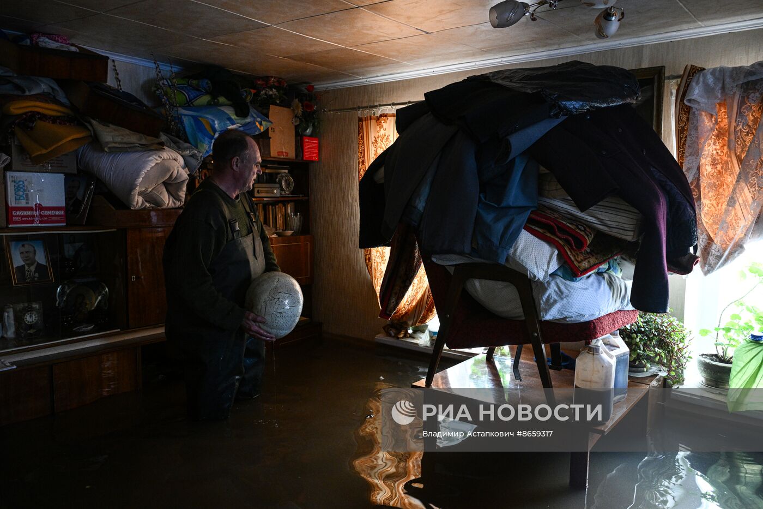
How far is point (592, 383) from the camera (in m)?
2.35
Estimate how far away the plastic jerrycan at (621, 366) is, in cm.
257.3
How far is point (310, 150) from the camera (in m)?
5.43
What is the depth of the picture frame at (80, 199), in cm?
392.8
